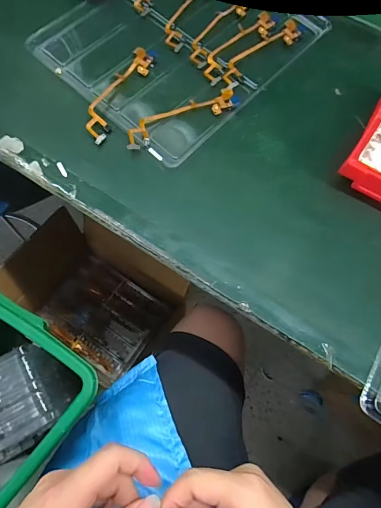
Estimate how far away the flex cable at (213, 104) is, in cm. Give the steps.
Edges: (128, 139), (234, 94)
Physical span ~ 11.9 cm
Span in pixels = sqrt((234 - 128)**2 + (139 - 94)**2) = 115 px
Focal length ~ 350 px
Depth = focal length * physical span / span in pixels = 350 * 11.9 / 115 = 36.2 cm
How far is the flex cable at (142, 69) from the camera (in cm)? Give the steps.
Edges: (145, 49), (90, 134)
Physical span ~ 10.6 cm
Span in pixels = sqrt((145 - 90)**2 + (134 - 49)**2) = 101 px
Depth = focal length * physical span / span in pixels = 350 * 10.6 / 101 = 36.7 cm
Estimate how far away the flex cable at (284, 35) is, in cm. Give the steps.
Edges: (222, 79), (297, 26)
Physical span ~ 10.5 cm
Span in pixels = sqrt((297 - 222)**2 + (79 - 26)**2) = 92 px
Depth = focal length * physical span / span in pixels = 350 * 10.5 / 92 = 39.9 cm
